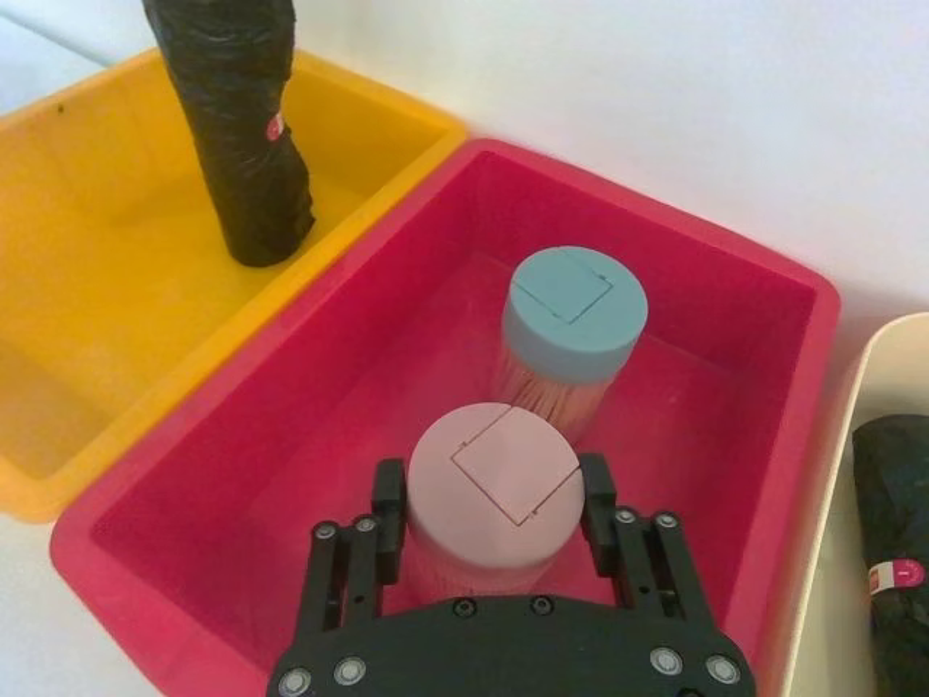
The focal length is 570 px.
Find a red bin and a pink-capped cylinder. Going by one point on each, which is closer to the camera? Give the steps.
Red bin: pixel (726, 289), depth ≈ 25.5 cm
Pink-capped cylinder: pixel (494, 488), depth ≈ 15.4 cm
Depths: 15.4 < 25.5
Answer: pink-capped cylinder
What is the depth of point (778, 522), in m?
0.166
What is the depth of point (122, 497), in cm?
16.0
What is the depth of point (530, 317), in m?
0.194
